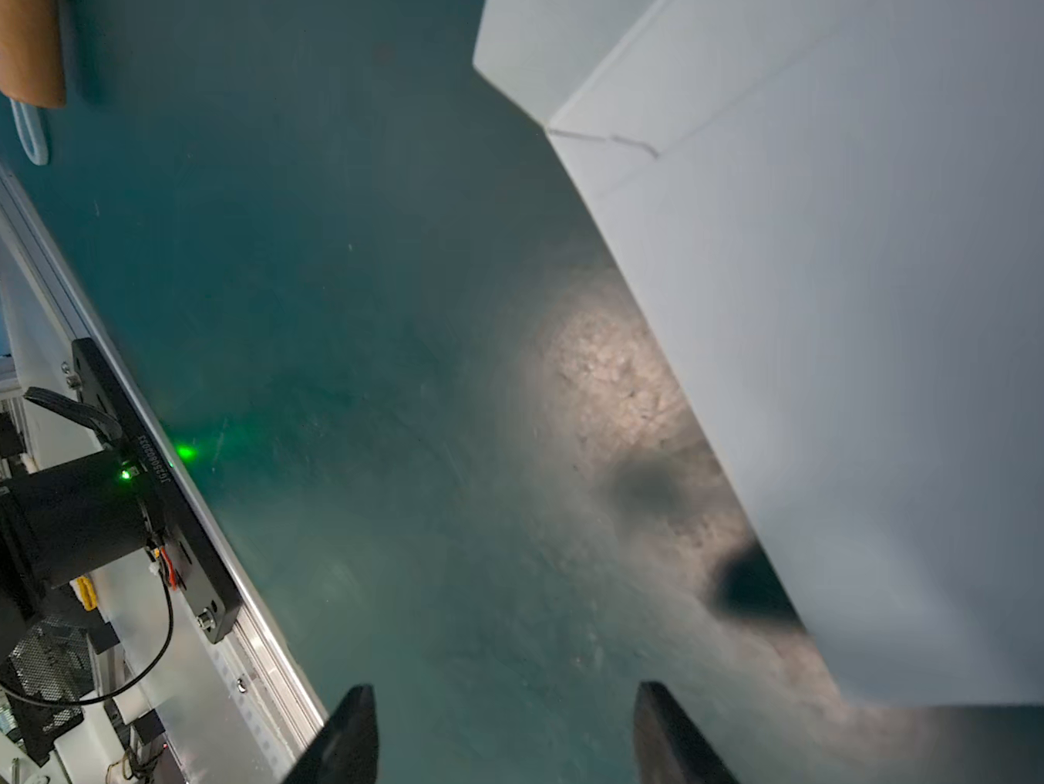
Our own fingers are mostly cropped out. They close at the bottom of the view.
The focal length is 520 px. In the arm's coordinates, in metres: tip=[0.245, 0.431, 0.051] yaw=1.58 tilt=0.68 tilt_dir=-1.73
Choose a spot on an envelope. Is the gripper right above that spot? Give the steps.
Envelope: at (957, 313)
Where the gripper would land: (603, 604)
Gap right in the picture ≈ 0.049 m
Gap up in the picture ≈ 0.070 m
Picture right, in the arm's axes = (cos(yaw), sin(yaw)) = (cos(1.58), sin(1.58)) = (-0.009, 1.000)
Picture up, in the arm's axes = (-sin(yaw), cos(yaw)) = (-1.000, -0.009)
Move = gap right × picture right + gap up × picture up = 0.049 × (-0.009, 1.000) + 0.070 × (-1.000, -0.009) = (-0.070, 0.048) m
New position = tip + move = (0.245, 0.431) + (-0.070, 0.048) = (0.175, 0.479) m
Length of the move = √((-0.070)² + 0.048²) = 0.085 m
Lined up (within 0.02 m)? 0.085 ≥ 0.02, so no
